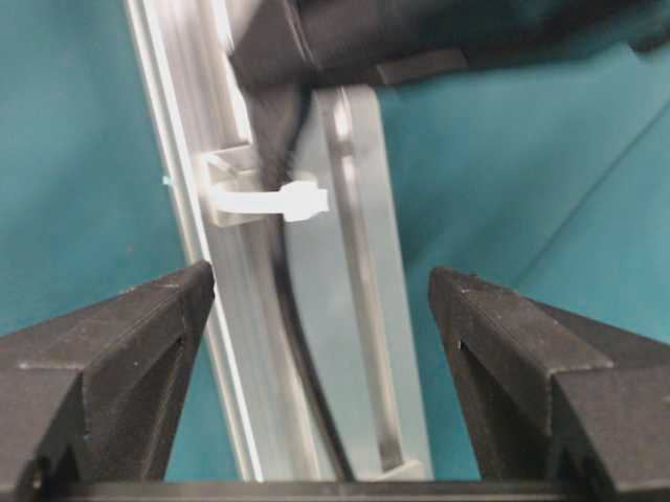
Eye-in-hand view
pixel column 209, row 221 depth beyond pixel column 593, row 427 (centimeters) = 10.8
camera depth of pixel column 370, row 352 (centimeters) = 22.0
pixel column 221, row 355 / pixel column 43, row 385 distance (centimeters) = 12.6
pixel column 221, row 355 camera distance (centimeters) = 20.8
